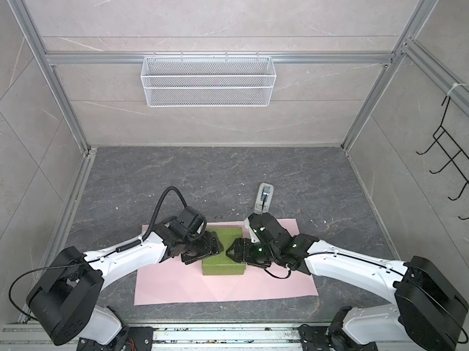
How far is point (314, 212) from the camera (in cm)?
101.7
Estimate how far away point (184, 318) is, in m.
0.793
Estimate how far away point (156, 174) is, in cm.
112.9
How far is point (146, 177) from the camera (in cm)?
111.8
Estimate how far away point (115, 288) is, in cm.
84.8
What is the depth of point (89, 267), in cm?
46.2
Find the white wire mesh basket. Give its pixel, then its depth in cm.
(174, 84), 95.5 cm
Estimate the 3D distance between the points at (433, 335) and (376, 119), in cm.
86.8
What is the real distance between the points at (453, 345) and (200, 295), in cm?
58.4
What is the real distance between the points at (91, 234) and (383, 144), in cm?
112.8
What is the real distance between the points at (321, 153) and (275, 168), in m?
0.239
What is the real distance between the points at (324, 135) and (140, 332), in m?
1.057
